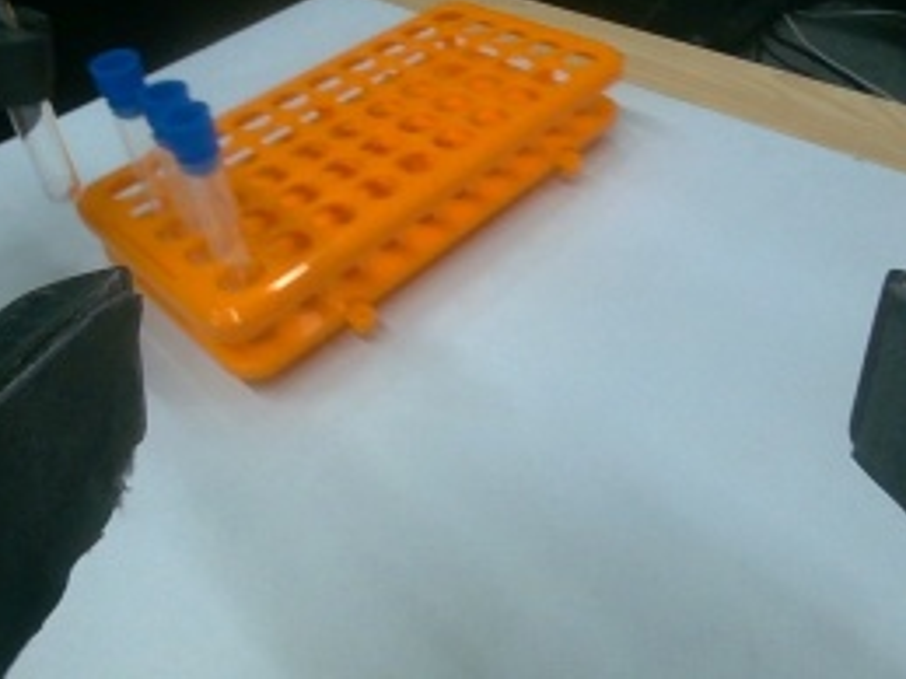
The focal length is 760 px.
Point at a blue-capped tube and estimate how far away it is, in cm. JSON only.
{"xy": [180, 120], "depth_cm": 23.0}
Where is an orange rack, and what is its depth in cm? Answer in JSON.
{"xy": [407, 138], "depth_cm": 33.3}
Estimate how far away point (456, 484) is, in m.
0.26
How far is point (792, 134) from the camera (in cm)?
42.1
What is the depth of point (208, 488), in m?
0.27
